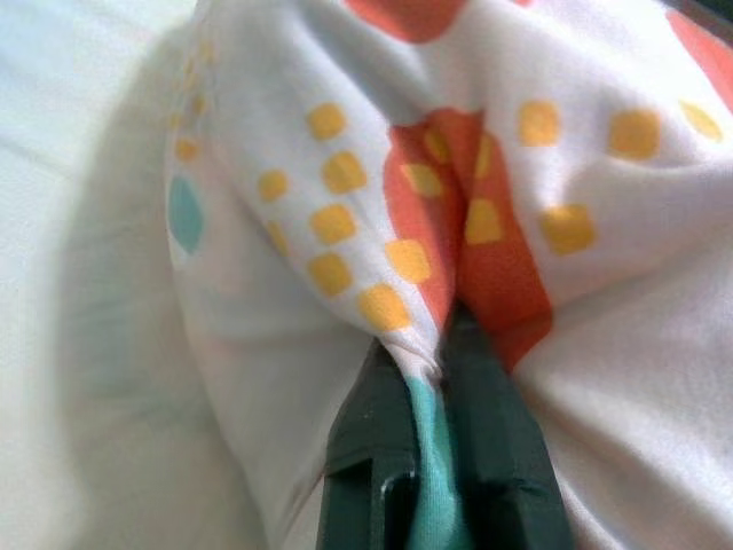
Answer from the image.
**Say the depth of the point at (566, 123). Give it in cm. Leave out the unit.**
7.5

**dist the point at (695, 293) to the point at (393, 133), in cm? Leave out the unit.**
6.2

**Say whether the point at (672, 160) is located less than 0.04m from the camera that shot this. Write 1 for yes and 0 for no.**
0

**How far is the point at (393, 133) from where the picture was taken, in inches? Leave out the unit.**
3.8

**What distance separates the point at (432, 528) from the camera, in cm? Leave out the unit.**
6.4

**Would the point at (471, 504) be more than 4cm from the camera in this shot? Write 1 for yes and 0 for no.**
1

